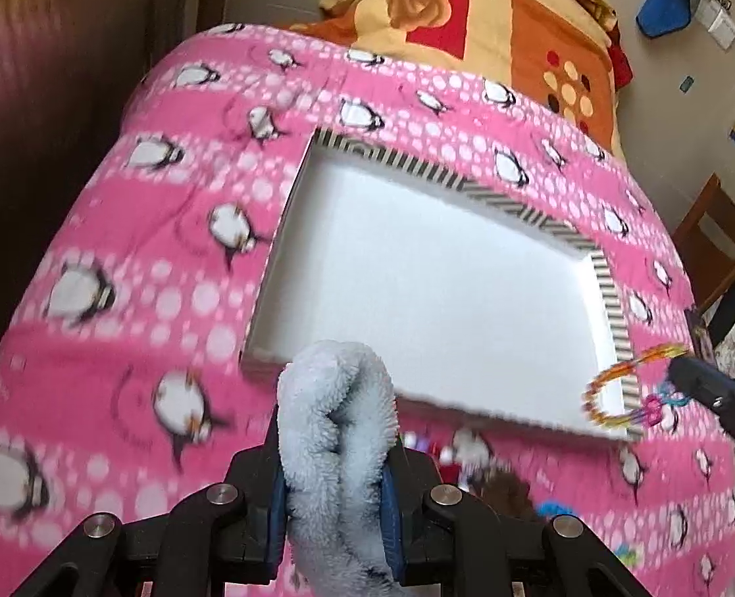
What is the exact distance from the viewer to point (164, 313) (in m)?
0.235

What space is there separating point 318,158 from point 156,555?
34.9 cm

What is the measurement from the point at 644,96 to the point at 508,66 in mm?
496

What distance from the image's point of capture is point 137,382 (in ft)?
0.680

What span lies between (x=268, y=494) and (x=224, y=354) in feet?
0.578

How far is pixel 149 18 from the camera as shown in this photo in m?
0.450

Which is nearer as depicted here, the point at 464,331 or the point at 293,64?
the point at 464,331

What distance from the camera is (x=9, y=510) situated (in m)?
0.134

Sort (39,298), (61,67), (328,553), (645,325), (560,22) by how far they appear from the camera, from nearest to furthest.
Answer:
(328,553)
(39,298)
(61,67)
(645,325)
(560,22)

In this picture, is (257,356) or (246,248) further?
(246,248)

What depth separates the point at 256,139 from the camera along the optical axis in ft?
1.152

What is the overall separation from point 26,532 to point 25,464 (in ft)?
0.134

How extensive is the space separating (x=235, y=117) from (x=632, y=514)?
1.733ft

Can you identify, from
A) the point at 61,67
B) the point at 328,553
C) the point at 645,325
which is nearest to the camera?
the point at 328,553

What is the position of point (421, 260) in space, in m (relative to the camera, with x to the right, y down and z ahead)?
(0.045, -0.032, 0.336)

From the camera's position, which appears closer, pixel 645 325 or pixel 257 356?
pixel 257 356

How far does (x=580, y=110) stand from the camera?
1.892 feet

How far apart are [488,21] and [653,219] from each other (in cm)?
42.4

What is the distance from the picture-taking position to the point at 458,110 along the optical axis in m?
0.479

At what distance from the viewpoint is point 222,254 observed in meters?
0.272

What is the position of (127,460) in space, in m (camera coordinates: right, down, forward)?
(-0.131, 0.088, 0.182)

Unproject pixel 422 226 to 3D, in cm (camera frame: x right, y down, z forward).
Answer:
(5.0, -6.5, 35.8)

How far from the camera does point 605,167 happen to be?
554mm
